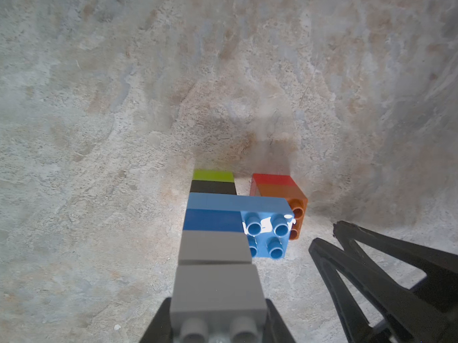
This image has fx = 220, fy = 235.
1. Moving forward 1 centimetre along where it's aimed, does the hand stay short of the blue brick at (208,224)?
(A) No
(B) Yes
B
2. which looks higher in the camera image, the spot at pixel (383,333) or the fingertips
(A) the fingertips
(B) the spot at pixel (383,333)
A
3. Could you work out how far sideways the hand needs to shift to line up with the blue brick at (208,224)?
0.6 centimetres to the left
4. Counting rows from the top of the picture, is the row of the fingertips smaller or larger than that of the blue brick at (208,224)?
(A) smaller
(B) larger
B
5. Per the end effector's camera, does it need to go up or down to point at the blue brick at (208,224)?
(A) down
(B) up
B
